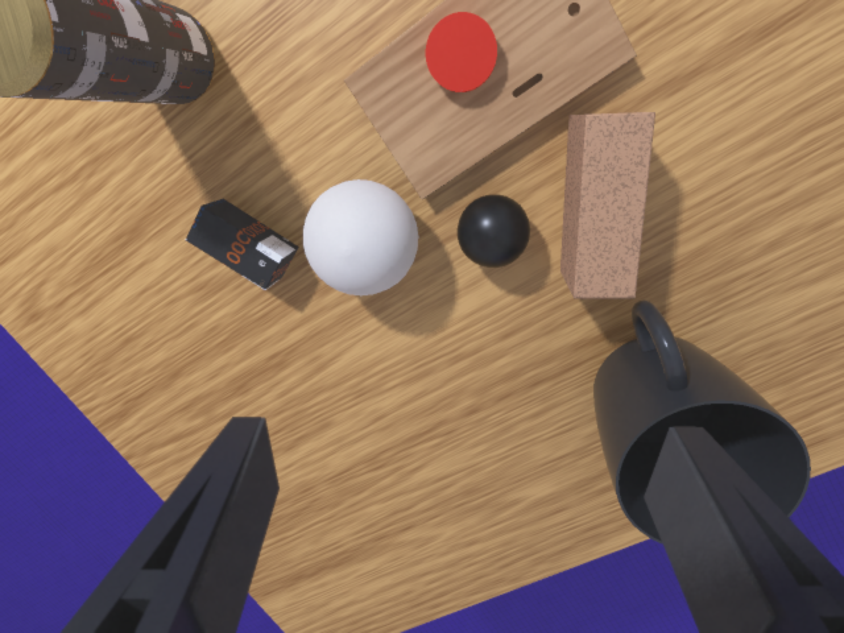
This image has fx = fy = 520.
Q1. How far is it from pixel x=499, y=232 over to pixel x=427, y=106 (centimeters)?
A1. 8.2 cm.

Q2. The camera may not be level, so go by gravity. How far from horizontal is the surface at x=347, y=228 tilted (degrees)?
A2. 22°.

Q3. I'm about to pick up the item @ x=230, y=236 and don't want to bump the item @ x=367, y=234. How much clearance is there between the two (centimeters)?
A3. 1.8 cm.

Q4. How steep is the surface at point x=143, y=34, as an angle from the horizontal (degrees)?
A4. 90°.

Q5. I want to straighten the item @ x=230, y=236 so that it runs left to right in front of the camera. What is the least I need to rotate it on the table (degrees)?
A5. 33°.

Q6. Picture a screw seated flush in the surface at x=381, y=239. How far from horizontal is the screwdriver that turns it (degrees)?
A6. 56°.

